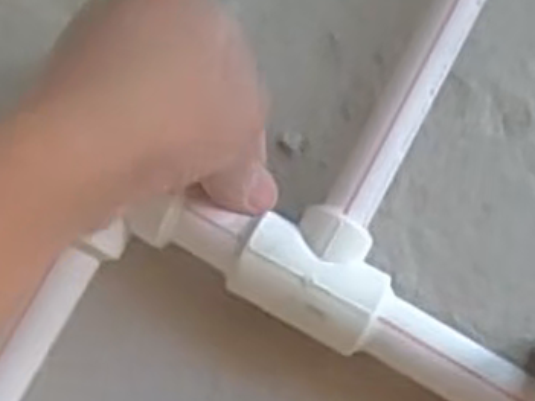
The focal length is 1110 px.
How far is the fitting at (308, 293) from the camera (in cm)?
44.5
